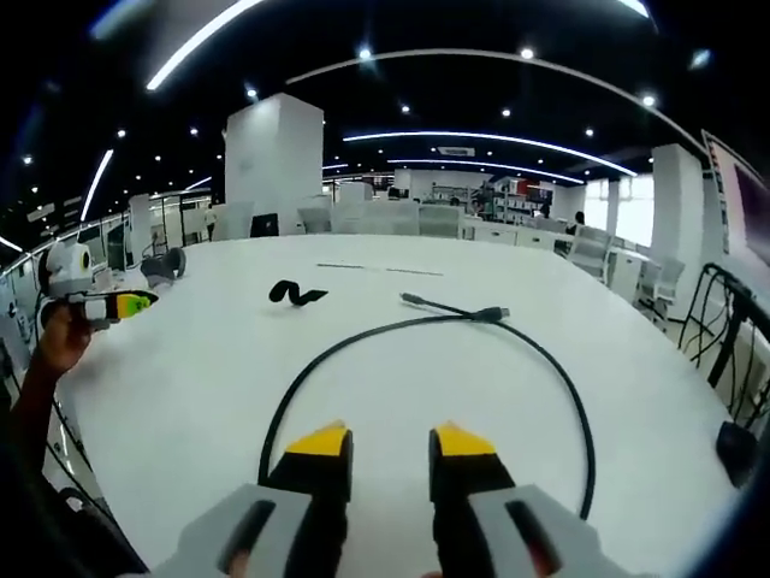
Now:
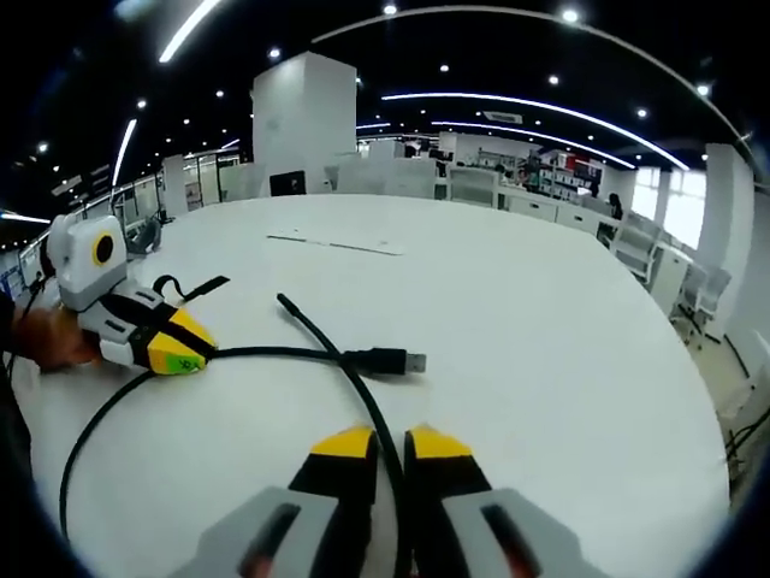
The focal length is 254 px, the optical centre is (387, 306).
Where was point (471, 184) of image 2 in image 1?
[437, 220]
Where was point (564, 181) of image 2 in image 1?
[516, 206]
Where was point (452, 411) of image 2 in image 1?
[527, 329]
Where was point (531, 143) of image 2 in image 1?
[482, 173]
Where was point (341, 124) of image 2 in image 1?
[309, 166]
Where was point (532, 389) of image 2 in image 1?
[552, 321]
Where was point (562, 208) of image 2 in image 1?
[520, 233]
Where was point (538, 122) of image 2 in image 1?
[490, 152]
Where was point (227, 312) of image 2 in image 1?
[358, 309]
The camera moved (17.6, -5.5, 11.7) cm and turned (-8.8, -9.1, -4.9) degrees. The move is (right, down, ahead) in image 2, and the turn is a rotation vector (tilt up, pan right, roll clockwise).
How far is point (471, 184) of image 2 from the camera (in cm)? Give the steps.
Match in image 1: (437, 220)
Lens distortion: too large to triangulate
Depth ~ 179.3 cm
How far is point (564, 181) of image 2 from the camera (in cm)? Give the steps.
Match in image 1: (516, 206)
Lens distortion: too large to triangulate
Depth ~ 376.2 cm
